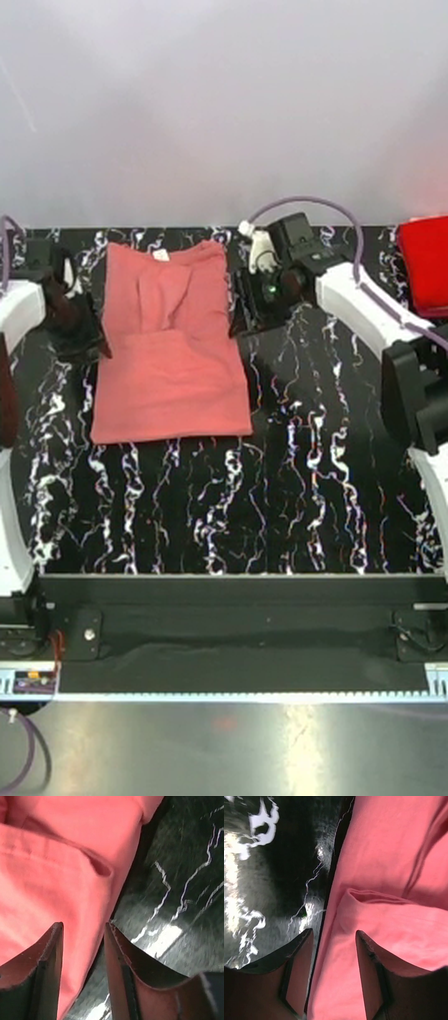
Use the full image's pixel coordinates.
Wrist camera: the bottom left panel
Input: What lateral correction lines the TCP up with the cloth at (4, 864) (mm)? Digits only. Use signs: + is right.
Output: -62
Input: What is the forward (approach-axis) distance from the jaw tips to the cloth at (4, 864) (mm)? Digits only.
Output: 67
